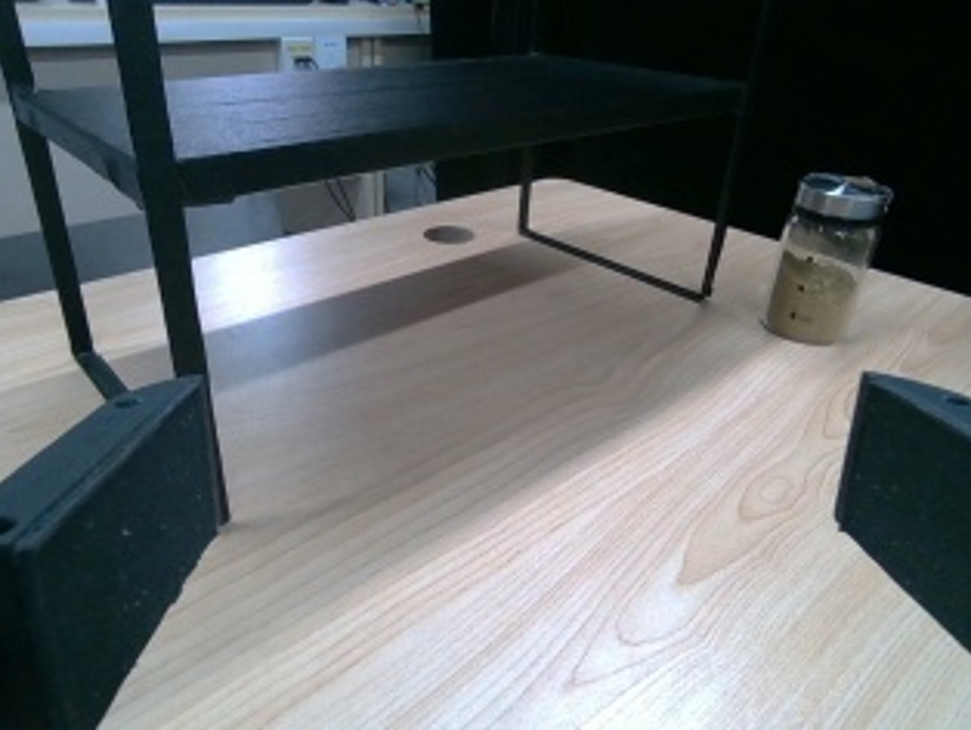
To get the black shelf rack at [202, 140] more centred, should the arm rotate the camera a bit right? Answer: no
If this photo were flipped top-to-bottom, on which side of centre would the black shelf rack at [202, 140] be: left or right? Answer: left
